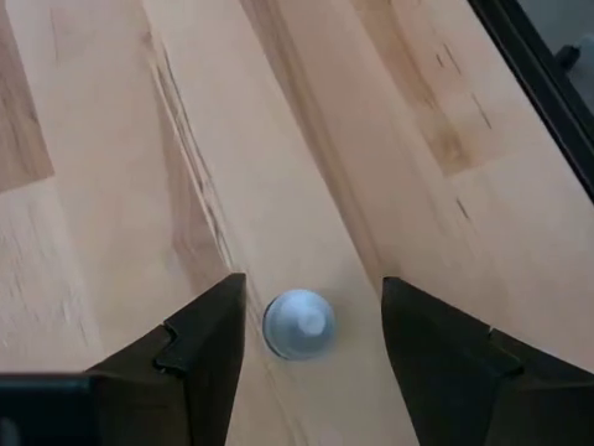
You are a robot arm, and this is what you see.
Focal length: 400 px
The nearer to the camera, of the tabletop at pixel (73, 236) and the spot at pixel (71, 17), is the tabletop at pixel (73, 236).
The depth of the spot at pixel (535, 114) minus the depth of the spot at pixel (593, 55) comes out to -105.1 centimeters.
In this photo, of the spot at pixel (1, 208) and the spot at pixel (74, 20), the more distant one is the spot at pixel (74, 20).
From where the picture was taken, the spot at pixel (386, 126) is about 15.5 centimeters away.
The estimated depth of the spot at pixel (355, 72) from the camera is 16.1 centimeters.
